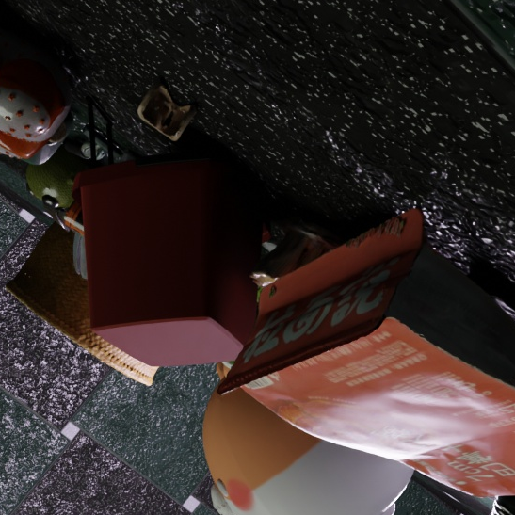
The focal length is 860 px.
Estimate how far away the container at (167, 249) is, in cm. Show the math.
Edges: (172, 159), (172, 365)
Physical size ≈ 15.2 cm
Apparent size = 365 - 159 = 206 px
Depth = focal length * physical size / apparent size = 860 * 15.2 / 206 = 63.5 cm
